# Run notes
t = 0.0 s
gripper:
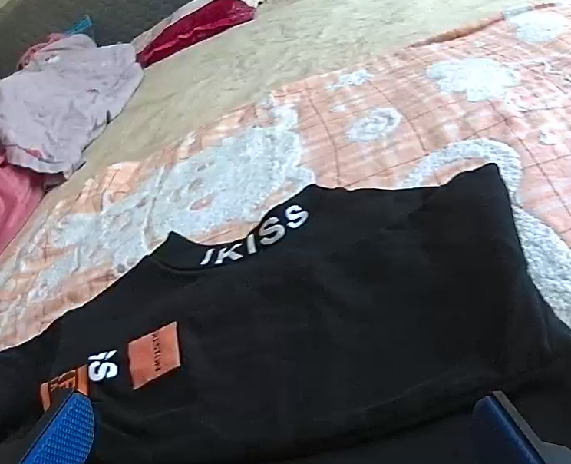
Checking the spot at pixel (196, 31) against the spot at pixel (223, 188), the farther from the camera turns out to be the spot at pixel (196, 31).
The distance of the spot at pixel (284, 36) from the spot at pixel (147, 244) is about 71 cm.
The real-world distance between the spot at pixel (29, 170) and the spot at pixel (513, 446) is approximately 96 cm.
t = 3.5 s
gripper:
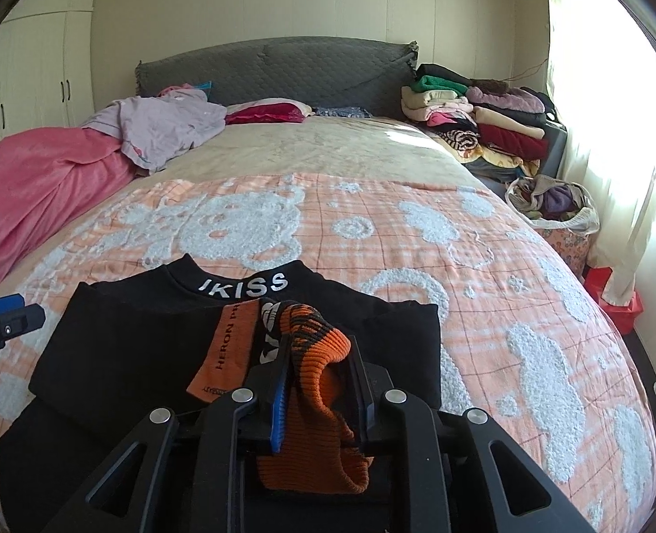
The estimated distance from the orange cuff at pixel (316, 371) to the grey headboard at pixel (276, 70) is 203 cm.
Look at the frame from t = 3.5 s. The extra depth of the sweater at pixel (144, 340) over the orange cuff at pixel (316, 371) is 10 cm.
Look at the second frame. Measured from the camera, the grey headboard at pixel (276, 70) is 151 cm away.
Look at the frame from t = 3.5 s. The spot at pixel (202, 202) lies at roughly 45 cm from the camera.
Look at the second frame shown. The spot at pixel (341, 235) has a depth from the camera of 38 cm.
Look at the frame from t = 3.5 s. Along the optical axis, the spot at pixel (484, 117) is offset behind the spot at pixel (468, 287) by 89 cm.
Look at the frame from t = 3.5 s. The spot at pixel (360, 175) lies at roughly 60 cm from the camera.
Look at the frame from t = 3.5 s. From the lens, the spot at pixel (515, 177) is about 127 cm away.
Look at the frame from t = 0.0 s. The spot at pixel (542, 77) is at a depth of 42 cm.
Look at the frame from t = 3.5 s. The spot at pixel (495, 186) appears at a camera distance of 130 cm.
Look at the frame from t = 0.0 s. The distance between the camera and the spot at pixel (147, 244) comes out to 47 cm.
